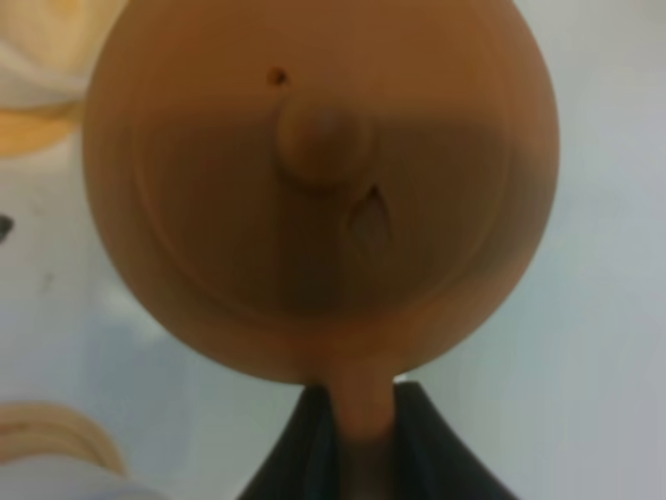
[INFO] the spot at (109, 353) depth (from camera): 194 millimeters
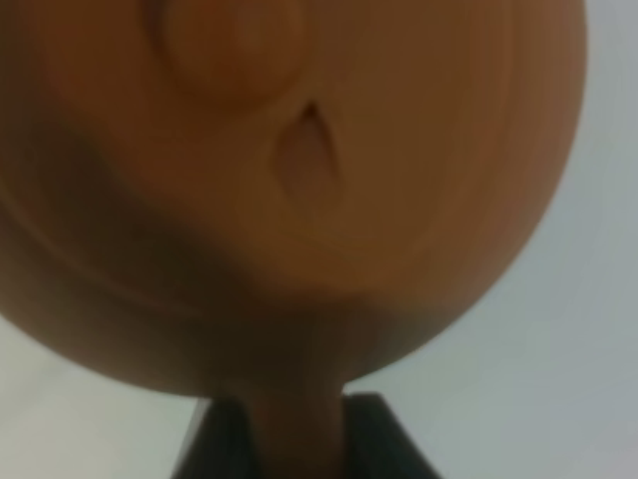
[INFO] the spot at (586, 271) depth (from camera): 292 millimeters
